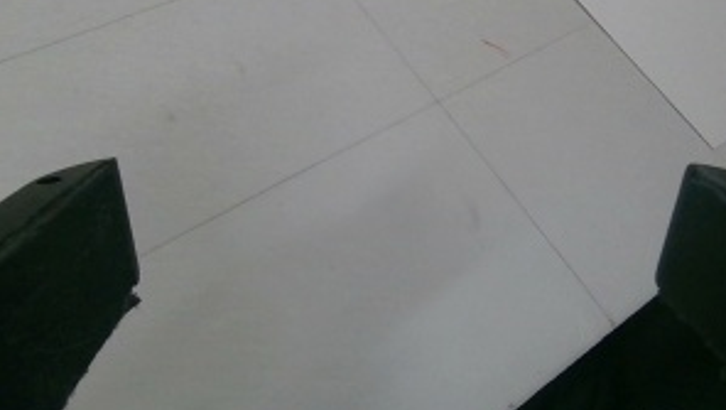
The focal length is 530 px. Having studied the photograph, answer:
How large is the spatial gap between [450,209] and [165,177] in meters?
0.10

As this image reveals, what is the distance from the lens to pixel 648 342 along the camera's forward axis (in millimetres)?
198

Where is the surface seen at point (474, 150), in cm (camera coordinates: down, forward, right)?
(-2.1, 20.9, 4.3)

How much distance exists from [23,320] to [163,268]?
0.11 m

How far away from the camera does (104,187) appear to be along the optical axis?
0.258ft

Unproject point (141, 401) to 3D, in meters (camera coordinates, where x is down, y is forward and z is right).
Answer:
(0.058, 0.153, -0.065)

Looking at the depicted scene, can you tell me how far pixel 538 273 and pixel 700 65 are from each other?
141 millimetres

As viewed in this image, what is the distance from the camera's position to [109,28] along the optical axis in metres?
0.21

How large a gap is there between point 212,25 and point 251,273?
0.10 metres

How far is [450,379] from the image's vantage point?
6.70 inches

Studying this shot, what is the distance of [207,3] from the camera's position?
0.721 ft

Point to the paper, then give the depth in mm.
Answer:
(687, 18), 259 mm

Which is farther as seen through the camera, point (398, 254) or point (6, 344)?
point (398, 254)

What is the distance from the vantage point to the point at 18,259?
6.1 cm

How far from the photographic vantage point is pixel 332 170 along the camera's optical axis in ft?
0.64

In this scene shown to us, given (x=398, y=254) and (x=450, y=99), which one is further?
(x=450, y=99)

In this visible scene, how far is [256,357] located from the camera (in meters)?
0.16

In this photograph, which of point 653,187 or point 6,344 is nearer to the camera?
point 6,344
